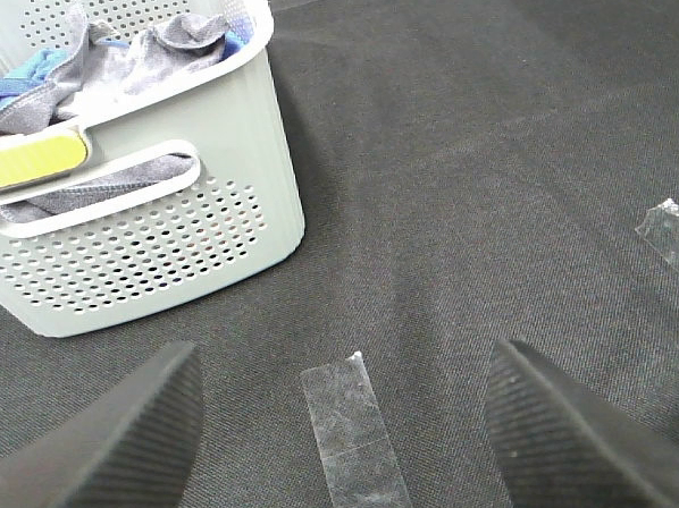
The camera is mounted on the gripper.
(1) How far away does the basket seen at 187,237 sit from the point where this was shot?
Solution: 0.387 m
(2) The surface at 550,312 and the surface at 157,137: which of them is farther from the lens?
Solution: the surface at 550,312
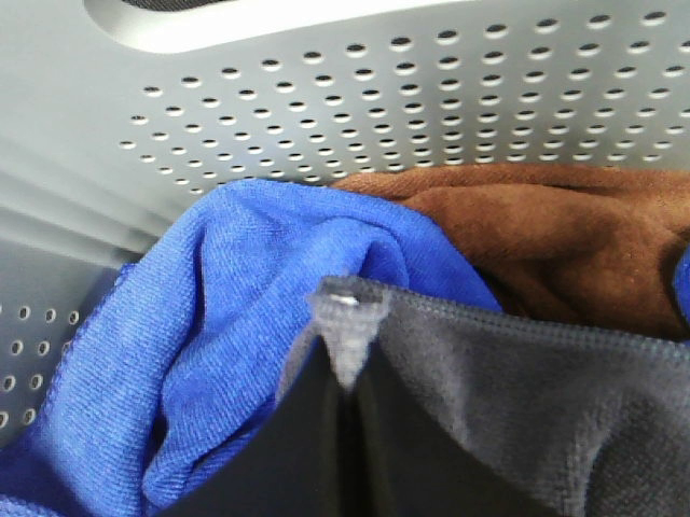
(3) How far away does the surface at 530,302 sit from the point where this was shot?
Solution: 0.173 m
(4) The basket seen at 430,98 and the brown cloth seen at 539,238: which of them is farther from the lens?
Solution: the brown cloth
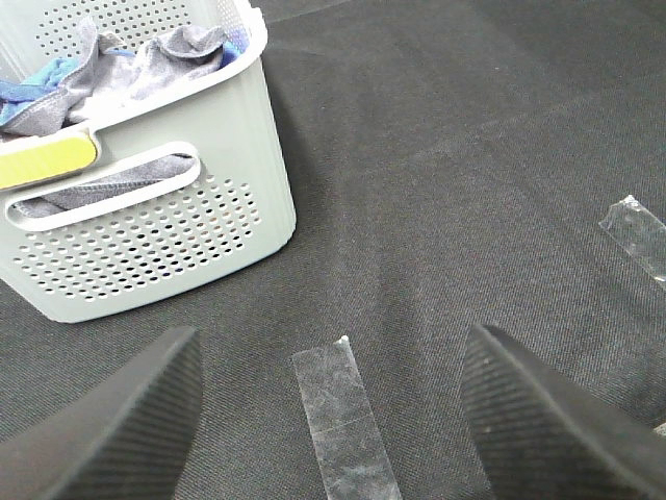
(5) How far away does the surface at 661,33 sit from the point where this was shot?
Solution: 0.597 m
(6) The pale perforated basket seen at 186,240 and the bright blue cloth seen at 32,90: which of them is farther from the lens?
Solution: the bright blue cloth
